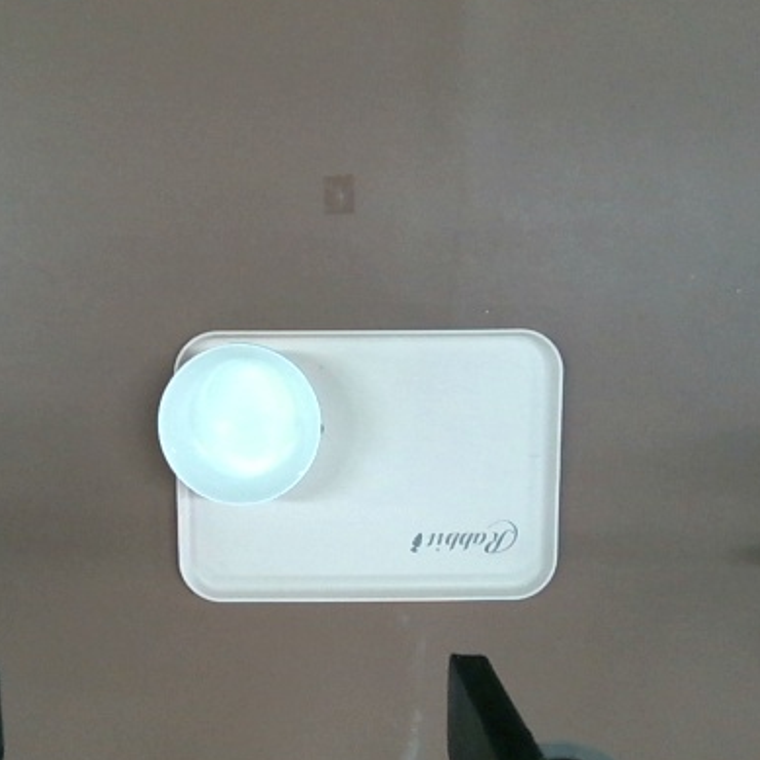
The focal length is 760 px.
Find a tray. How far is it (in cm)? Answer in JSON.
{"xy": [428, 499], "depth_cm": 61.1}
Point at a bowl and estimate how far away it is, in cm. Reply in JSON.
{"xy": [241, 415], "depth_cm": 58.8}
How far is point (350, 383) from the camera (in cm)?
60.3
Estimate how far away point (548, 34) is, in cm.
57.5
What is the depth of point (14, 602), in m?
0.62
